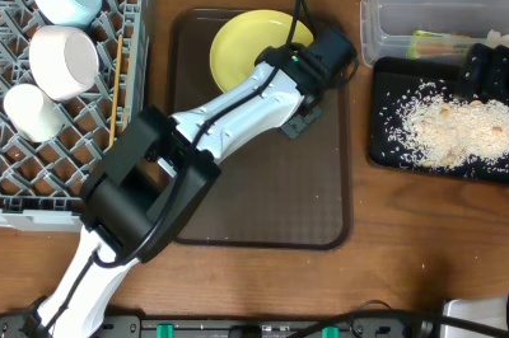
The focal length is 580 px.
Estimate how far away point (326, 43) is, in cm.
72.2
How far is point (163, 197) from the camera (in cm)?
50.7
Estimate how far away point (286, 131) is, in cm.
83.6
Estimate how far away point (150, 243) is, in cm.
51.4
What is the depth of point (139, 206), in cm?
52.5
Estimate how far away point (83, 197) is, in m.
0.543
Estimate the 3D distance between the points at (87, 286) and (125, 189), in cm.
13.6
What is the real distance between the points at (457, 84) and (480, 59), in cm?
4.1
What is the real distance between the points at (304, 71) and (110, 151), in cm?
25.2
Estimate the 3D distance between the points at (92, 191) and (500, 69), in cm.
47.7
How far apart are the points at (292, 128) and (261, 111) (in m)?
0.258
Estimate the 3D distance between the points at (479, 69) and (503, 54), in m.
0.031
